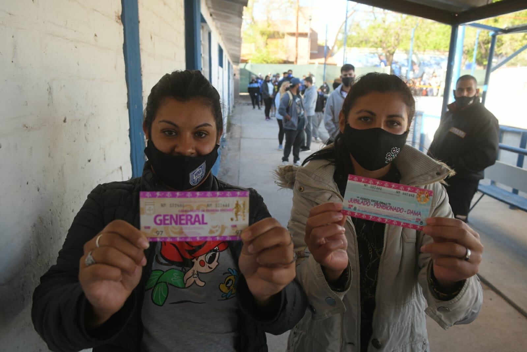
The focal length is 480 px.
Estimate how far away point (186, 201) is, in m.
1.576
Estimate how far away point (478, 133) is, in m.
4.605
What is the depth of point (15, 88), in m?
1.639
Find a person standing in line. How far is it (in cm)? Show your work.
Position in the image: (466, 144)
Edge pixels: (460, 219), (470, 75)
Size in pixels = √((470 - 460)² + (219 - 75)²) = 144 px
Physical size ≈ 139.9 cm
Distance from the camera = focal length × physical size / size in pixels = 480 × 139.9 / 144 = 466.3 cm
